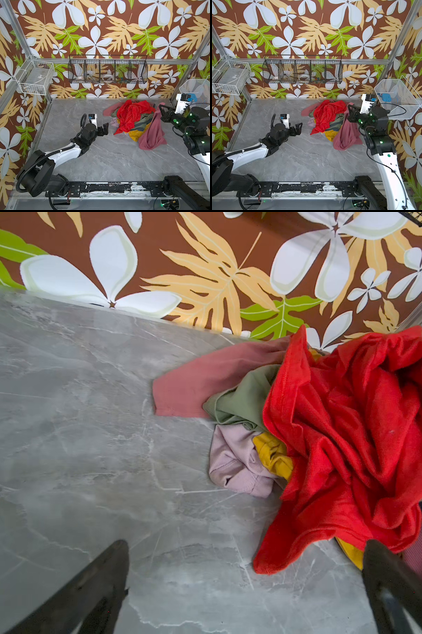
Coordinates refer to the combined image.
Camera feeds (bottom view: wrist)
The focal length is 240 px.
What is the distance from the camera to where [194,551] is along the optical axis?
9.27 inches

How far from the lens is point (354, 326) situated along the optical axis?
1.866ft

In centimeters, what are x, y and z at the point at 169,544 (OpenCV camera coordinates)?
(-3.7, 10.8, 23.3)

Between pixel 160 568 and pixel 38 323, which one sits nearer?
pixel 160 568

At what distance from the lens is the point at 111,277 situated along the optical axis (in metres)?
0.409

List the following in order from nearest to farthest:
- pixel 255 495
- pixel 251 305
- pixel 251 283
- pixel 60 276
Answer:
pixel 255 495
pixel 60 276
pixel 251 283
pixel 251 305

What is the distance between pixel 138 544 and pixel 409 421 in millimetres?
263

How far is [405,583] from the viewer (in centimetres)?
6.2

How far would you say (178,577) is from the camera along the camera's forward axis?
220mm

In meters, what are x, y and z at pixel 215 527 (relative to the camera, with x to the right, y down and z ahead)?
(0.007, 0.103, 0.254)

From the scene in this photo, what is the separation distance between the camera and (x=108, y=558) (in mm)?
90

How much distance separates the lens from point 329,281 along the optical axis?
1.524ft

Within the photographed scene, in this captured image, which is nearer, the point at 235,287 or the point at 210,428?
the point at 210,428

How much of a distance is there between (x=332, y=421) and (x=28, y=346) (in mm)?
364

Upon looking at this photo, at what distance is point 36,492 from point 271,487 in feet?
0.770

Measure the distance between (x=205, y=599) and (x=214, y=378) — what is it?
0.820 ft

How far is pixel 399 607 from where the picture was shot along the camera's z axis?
7.0cm

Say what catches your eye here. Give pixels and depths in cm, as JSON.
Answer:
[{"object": "bright red cloth", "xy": [365, 439], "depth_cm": 20.4}, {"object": "pale lilac cloth", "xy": [237, 464], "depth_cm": 29.2}]
